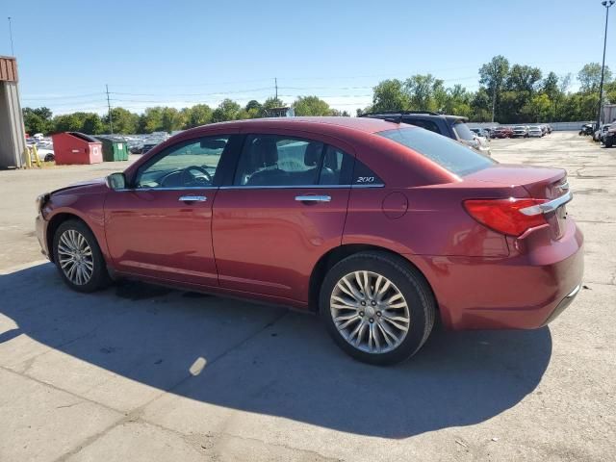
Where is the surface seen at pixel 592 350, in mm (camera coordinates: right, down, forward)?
(2052, 865, 3680)

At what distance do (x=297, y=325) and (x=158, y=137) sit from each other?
5697 cm

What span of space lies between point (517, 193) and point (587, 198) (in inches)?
359

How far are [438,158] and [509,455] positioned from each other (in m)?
1.99

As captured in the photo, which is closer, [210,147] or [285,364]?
[285,364]

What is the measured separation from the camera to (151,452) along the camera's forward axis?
8.96 feet

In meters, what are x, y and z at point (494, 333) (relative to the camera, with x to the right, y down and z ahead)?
(1.48, 0.81, 4.05)

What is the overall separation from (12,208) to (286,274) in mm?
10819

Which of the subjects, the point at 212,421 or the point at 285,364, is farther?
the point at 285,364

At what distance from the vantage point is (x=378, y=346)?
3.53m

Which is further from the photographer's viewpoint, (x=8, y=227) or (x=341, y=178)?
(x=8, y=227)

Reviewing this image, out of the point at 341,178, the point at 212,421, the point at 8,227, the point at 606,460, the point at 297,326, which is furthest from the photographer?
the point at 8,227

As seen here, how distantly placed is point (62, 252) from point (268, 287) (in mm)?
2658

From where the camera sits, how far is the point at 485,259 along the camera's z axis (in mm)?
3105

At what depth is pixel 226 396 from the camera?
3273mm

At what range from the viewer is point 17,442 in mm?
2857

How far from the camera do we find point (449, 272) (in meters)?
3.20

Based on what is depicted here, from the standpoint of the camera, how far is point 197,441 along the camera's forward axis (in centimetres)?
282

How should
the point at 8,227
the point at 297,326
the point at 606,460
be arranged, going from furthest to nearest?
the point at 8,227, the point at 297,326, the point at 606,460

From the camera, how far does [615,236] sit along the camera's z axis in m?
7.19

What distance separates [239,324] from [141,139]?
6097cm

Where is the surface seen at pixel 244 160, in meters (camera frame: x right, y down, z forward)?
(-0.51, -0.57, 4.13)

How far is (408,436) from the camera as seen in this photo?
110 inches
